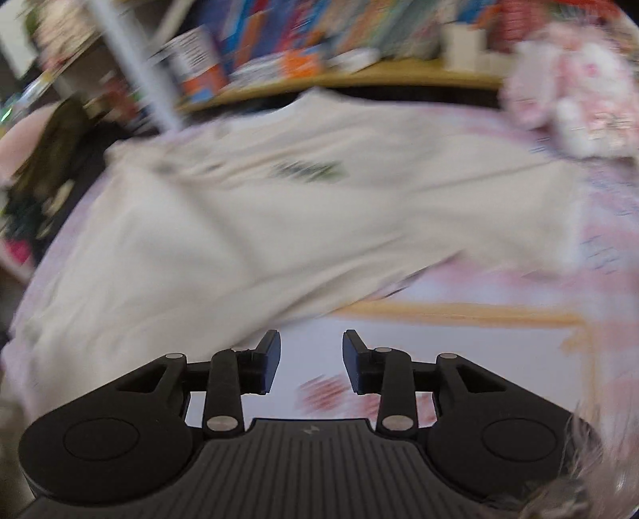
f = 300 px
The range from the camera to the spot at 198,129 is 0.487 meters.
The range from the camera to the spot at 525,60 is 0.247 meters.
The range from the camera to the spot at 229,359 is 0.086 meters.
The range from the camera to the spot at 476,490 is 0.034 meters.
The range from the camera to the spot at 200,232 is 0.319 meters.
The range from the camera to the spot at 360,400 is 0.185 meters.
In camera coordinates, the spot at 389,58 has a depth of 0.405 meters.
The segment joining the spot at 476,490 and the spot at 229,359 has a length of 0.076 meters.
